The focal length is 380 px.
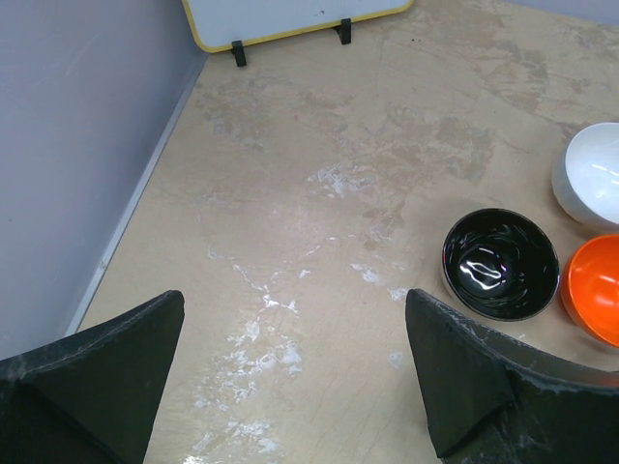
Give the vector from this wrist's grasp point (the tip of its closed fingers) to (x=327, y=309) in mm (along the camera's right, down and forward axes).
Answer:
(22, 56, 259)

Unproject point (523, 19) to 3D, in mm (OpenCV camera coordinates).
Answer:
(295, -304, 524)

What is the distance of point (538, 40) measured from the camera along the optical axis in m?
0.514

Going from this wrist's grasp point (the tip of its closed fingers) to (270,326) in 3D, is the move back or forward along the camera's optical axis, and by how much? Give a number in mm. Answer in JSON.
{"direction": "forward", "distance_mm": 255}

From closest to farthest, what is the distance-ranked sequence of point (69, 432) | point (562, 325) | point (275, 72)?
point (69, 432) → point (562, 325) → point (275, 72)

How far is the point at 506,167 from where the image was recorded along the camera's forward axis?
456 millimetres

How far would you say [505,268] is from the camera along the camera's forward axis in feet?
1.307

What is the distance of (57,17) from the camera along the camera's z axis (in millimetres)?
332

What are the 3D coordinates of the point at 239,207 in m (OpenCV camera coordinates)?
(-0.088, -0.033, 0.444)

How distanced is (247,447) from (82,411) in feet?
1.090

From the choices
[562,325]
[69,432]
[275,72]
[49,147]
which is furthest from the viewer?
[275,72]

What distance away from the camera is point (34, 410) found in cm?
6.9

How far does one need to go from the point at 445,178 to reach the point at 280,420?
0.327 m

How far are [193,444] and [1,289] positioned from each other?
23.6cm

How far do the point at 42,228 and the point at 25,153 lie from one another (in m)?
0.079

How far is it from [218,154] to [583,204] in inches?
15.96

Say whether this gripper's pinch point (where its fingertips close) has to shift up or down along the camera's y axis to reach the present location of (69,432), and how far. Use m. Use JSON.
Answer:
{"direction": "down", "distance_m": 0.017}

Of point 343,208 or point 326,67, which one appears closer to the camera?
point 343,208

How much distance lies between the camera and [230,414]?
37.8 centimetres

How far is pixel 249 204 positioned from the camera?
445 mm

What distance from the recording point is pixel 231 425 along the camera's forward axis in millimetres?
375

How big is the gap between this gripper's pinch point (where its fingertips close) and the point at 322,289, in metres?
0.269

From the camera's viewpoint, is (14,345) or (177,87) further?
(177,87)

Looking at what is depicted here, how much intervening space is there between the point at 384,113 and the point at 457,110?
9.5 cm

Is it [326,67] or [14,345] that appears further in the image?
[326,67]

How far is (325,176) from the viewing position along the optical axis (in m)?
0.454

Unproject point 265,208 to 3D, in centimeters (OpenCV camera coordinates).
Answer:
(-5.7, -3.2, 44.3)
